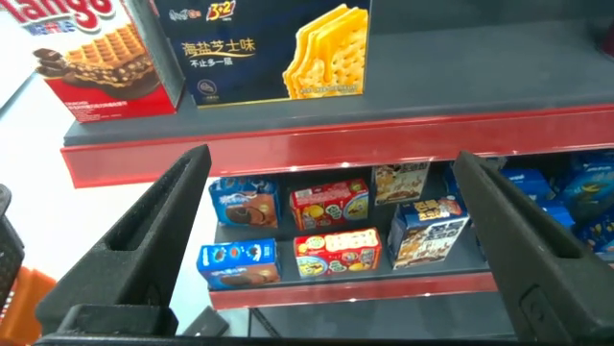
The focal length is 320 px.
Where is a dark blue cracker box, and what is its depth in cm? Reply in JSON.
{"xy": [237, 264], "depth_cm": 52.0}
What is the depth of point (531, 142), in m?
0.283
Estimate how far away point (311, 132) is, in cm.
26.6
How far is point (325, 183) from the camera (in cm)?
59.2
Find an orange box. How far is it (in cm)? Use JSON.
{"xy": [343, 251], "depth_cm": 52.2}
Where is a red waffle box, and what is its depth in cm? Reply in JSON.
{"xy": [107, 66], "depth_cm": 24.9}
